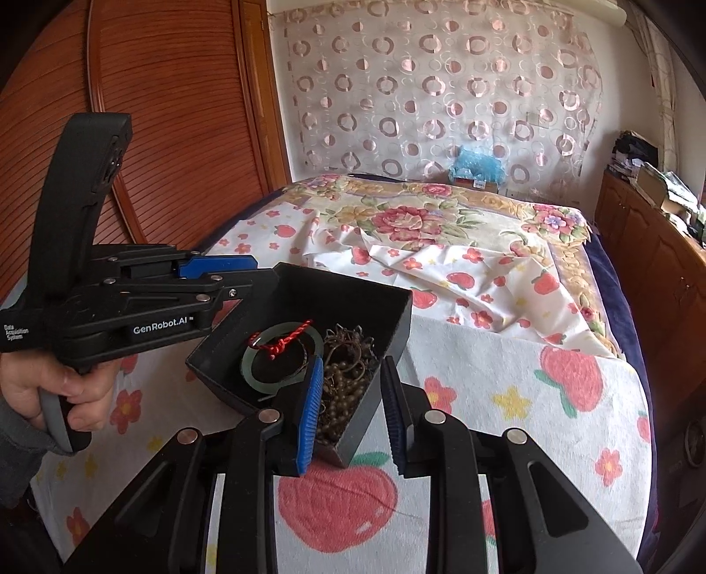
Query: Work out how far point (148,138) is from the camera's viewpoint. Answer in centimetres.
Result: 59 cm.
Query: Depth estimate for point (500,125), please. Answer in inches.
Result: 52 in.
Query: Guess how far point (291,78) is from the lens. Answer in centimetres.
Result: 156 cm.
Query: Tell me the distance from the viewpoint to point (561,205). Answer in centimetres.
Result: 141 cm.
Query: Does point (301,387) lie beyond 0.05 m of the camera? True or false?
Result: True.
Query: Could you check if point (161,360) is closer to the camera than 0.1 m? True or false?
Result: False.
